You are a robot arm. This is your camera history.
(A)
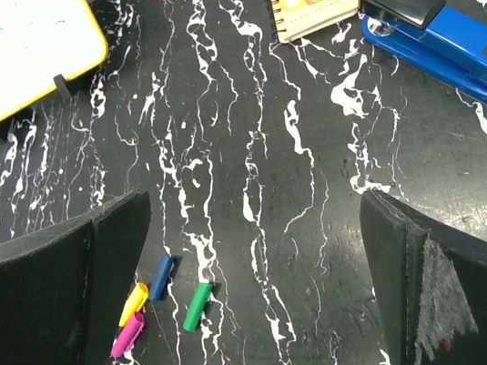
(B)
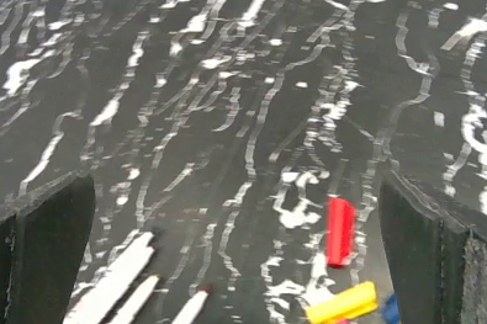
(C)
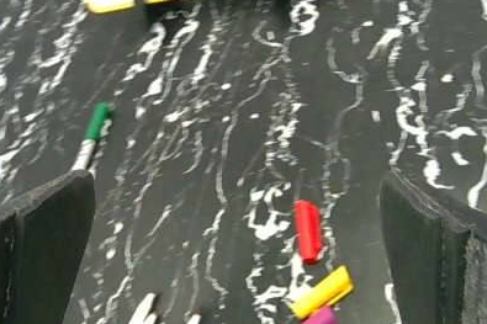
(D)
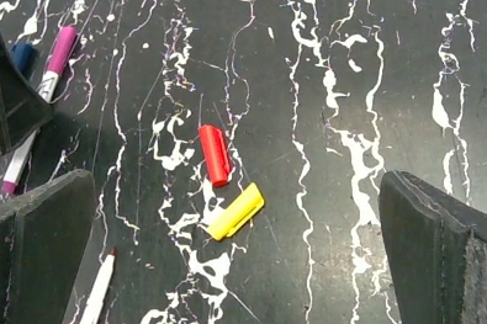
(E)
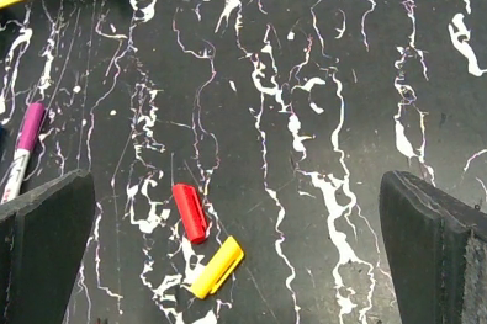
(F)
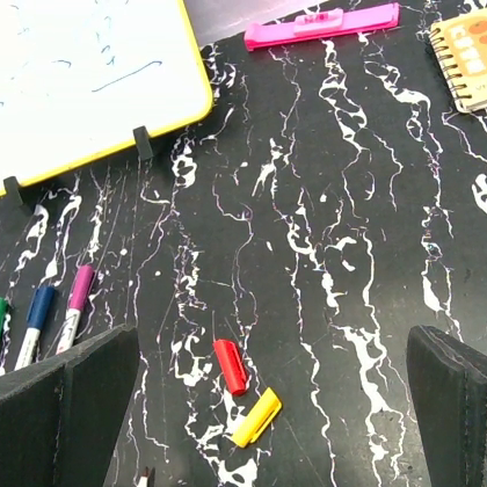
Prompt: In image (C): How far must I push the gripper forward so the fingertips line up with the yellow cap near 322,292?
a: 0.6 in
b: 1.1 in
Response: b

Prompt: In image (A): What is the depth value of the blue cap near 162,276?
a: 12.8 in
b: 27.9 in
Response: a

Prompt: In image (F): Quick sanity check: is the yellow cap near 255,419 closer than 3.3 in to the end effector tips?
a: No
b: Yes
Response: a

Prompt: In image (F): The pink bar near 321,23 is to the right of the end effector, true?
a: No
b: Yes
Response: b

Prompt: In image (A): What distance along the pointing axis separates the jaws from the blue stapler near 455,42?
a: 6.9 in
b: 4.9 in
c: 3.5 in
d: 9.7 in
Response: b

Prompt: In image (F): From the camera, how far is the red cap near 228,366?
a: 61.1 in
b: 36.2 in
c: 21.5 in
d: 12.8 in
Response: d

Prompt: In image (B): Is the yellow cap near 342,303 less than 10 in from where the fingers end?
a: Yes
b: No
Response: a

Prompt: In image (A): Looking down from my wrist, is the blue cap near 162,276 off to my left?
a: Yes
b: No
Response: a

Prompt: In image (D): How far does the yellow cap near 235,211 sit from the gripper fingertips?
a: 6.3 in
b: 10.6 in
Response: a

